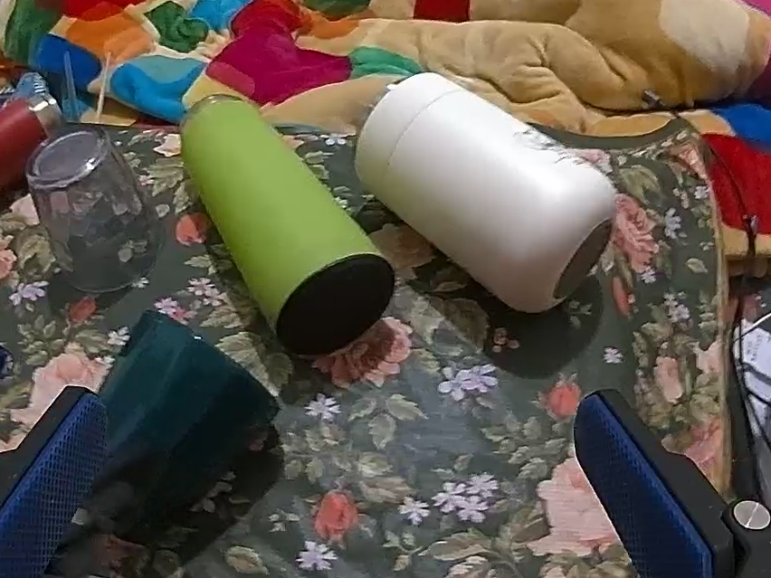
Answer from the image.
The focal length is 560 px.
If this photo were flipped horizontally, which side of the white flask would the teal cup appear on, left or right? right
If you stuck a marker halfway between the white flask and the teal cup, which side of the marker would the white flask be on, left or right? right
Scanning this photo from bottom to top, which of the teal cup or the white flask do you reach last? the white flask
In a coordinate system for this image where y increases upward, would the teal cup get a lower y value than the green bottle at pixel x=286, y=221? yes
